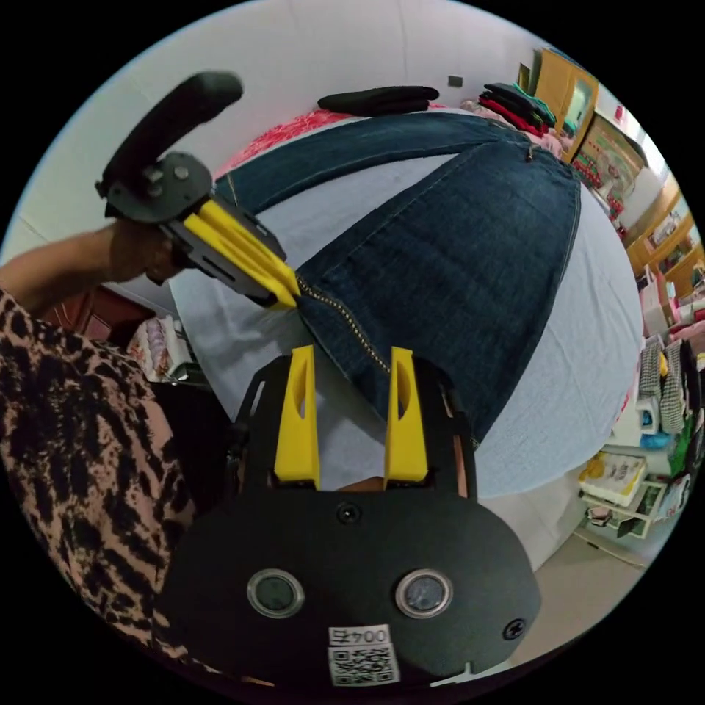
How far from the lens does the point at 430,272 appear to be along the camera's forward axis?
0.21 m

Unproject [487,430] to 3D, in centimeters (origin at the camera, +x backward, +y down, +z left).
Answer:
(-17.1, 7.0, -13.8)

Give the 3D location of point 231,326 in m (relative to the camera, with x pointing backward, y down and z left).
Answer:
(-0.230, -0.044, 0.153)

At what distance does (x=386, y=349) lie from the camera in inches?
7.86

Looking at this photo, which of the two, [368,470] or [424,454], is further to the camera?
[368,470]

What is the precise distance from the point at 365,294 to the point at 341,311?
0.110 feet

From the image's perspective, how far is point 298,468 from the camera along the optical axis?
62 mm

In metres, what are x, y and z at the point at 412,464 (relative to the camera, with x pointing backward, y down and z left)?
(-0.062, 0.035, -0.021)

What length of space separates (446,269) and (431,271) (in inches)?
0.79

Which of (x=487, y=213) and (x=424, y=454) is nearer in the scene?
(x=424, y=454)

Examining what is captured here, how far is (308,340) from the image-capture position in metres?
0.21

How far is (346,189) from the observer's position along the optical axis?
0.25 m

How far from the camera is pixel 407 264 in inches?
8.43

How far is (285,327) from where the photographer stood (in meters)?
0.22

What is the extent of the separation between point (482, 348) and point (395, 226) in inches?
7.21

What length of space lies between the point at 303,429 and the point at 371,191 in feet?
1.11

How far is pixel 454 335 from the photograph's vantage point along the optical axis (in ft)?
0.64

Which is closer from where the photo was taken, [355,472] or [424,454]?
[424,454]

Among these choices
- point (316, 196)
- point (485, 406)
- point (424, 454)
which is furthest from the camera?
point (316, 196)

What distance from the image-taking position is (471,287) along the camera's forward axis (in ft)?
0.67

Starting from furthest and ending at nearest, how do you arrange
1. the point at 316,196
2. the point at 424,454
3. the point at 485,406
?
the point at 316,196 > the point at 485,406 > the point at 424,454

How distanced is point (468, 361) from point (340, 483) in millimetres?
184

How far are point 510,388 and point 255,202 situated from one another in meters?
0.47
